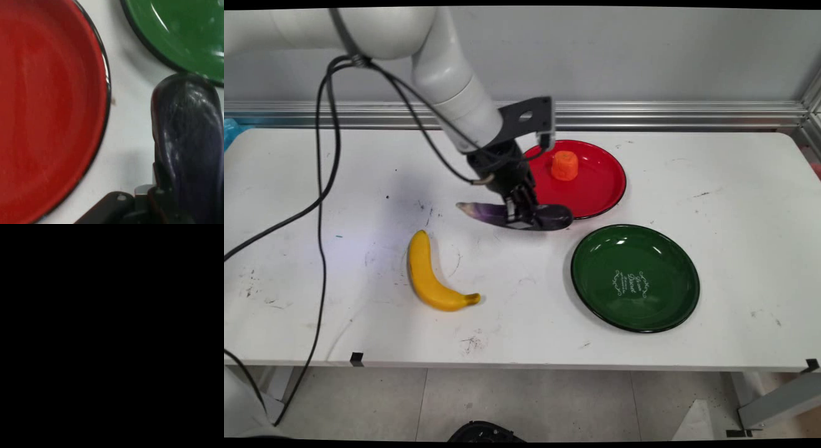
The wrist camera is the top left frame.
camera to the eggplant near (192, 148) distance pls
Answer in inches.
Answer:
6.1 inches
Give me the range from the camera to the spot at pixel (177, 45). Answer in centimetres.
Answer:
29.6 centimetres
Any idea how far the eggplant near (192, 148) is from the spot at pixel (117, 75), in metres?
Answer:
0.167 metres
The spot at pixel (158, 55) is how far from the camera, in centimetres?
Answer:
27.4 centimetres
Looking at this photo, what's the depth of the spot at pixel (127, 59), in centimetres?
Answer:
31.3 centimetres
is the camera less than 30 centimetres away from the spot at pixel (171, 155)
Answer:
yep
